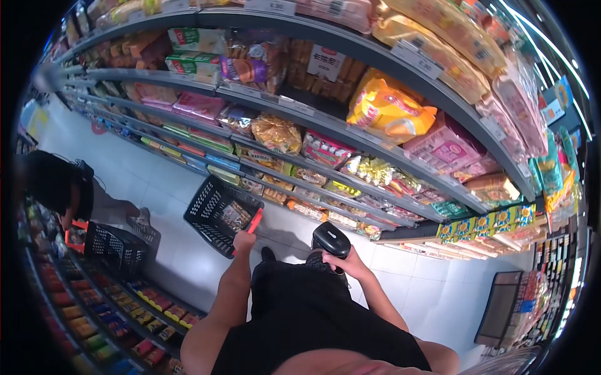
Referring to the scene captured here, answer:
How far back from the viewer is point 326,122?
51.5cm

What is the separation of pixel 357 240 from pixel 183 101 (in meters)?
1.69

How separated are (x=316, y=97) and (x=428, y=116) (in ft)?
1.12

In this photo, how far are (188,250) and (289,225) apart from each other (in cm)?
101.9

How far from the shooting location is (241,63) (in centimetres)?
38.0

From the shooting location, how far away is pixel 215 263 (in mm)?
1664

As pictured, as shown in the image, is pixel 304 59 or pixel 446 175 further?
pixel 446 175

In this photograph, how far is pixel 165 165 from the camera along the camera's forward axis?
1515 millimetres

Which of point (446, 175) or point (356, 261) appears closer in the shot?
point (356, 261)

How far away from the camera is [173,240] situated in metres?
1.42

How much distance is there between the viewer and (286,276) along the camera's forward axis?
24.97 inches

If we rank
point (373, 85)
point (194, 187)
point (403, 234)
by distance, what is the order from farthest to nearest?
1. point (194, 187)
2. point (403, 234)
3. point (373, 85)

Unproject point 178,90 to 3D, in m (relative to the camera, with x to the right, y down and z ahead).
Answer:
(-0.581, -0.425, 0.652)

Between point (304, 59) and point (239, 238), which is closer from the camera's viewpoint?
point (304, 59)

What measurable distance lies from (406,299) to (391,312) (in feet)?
5.77

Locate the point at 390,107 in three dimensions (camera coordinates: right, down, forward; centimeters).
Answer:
(17.1, -15.5, 34.3)

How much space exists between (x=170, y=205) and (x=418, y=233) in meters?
2.07

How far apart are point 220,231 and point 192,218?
33.0 centimetres

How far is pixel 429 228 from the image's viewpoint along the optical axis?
3.321 feet

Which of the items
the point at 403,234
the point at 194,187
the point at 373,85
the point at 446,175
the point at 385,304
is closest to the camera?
the point at 373,85

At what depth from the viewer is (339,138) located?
1.853ft

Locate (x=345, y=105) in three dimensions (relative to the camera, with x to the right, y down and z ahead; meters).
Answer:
(0.117, -0.241, 0.545)

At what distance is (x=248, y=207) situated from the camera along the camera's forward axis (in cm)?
140.8
